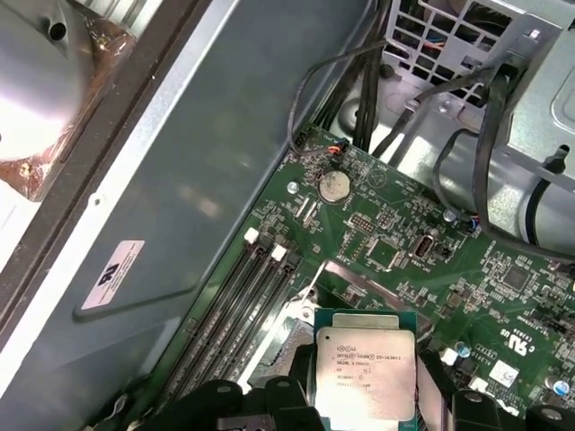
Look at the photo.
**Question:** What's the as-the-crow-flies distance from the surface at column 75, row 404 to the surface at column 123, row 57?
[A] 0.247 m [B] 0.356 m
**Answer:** [A]

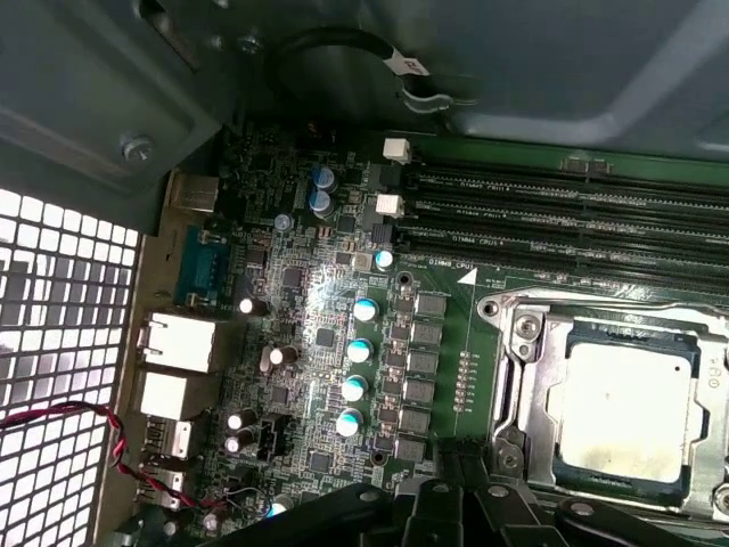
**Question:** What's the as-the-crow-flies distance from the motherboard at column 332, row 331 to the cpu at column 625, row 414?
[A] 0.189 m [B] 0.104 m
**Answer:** [B]

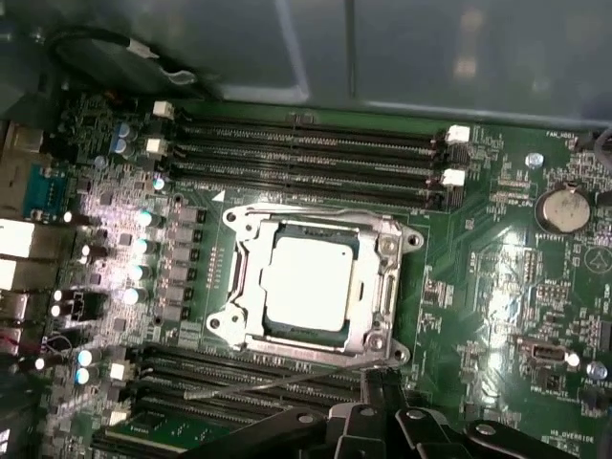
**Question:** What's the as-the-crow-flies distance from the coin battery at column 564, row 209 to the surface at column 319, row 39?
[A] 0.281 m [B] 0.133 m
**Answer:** [B]

